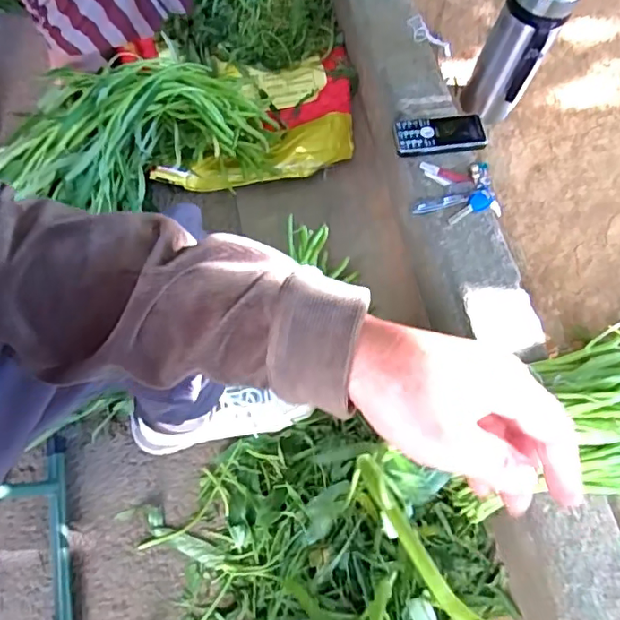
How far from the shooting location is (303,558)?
0.699m

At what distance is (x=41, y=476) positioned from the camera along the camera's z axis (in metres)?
0.755

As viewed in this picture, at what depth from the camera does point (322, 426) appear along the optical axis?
776 mm

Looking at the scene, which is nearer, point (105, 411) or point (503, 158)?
point (105, 411)

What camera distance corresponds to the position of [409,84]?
0.838 m

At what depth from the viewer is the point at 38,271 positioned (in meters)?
0.270

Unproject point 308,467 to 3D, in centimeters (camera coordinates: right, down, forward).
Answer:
(-0.4, 20.7, 75.1)

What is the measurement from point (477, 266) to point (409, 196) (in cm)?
14.9

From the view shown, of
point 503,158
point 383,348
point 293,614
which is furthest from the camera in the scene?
point 503,158

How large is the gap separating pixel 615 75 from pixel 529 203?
1.035 ft

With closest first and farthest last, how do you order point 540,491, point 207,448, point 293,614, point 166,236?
point 166,236 < point 540,491 < point 293,614 < point 207,448

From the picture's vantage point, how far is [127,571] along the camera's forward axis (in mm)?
720

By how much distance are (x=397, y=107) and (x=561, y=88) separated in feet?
1.041

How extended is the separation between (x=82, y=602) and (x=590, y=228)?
864mm

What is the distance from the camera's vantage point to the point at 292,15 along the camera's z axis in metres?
0.995

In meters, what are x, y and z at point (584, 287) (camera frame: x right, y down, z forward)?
(0.385, -0.034, 0.802)

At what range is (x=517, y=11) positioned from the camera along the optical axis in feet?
2.361

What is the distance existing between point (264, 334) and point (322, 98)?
0.794 meters

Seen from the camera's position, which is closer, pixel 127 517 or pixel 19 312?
pixel 19 312

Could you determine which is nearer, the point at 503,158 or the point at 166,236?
the point at 166,236

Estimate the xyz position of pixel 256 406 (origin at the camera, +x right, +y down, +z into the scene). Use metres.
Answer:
(-0.071, 0.123, 0.726)

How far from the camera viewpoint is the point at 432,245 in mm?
759

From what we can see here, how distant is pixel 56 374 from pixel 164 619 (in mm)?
536
